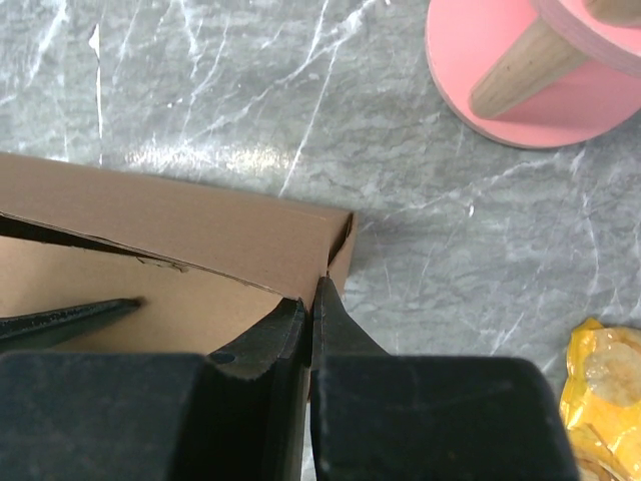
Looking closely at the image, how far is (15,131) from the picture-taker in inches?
14.68

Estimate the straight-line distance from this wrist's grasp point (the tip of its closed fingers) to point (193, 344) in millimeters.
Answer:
59

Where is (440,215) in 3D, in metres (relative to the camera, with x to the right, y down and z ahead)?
(0.096, -0.019, 0.336)

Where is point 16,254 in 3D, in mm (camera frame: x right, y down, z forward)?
(-138, 7, 173)

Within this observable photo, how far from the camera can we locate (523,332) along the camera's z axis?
0.340 meters

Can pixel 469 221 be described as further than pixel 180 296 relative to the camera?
Yes

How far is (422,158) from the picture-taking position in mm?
333

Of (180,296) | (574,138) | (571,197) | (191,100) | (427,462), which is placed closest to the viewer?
(427,462)

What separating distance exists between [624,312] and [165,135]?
0.428m

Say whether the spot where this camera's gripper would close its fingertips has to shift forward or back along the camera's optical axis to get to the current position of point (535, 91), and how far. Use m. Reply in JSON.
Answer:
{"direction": "forward", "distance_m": 0.065}

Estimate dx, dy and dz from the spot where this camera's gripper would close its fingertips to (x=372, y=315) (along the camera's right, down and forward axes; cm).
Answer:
(4.5, 5.0, 20.4)

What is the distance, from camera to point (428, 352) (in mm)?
351

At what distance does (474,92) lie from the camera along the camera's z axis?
274mm

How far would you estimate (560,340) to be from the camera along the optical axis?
0.337m

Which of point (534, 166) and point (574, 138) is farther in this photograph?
point (534, 166)

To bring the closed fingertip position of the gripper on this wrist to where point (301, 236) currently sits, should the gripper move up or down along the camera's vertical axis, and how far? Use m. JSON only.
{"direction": "up", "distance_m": 0.019}

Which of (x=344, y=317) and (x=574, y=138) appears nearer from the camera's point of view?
(x=344, y=317)

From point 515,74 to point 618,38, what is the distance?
0.073m

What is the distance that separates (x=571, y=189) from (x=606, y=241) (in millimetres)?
52

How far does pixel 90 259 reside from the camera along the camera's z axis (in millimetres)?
168

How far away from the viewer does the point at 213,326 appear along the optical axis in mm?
162

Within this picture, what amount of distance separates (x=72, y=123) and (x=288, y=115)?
207 mm

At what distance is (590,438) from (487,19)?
1.099ft

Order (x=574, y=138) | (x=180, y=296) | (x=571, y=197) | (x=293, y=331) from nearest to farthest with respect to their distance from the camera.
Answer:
(x=293, y=331), (x=180, y=296), (x=574, y=138), (x=571, y=197)

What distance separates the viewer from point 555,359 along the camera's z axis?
1.113ft

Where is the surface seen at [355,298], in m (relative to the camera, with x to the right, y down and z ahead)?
(0.024, 0.053, 0.352)

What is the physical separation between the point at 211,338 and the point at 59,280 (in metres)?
0.073
